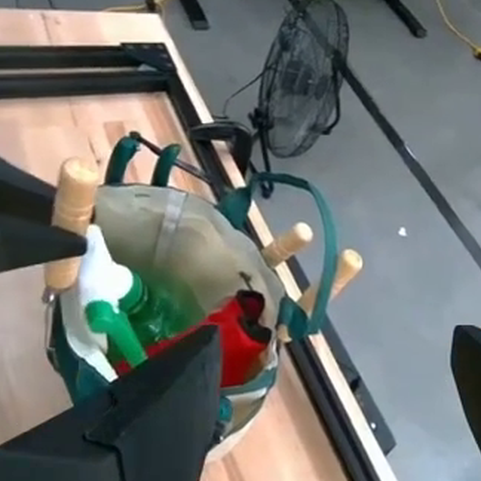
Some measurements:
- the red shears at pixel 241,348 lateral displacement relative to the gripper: 5 centimetres left
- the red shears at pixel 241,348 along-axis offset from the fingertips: 19 centimetres
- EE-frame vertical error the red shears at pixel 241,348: 11 centimetres down
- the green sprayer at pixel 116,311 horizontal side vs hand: Left
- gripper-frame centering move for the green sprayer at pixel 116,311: 12 centimetres left, 7 centimetres down
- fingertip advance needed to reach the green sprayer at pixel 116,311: 16 centimetres
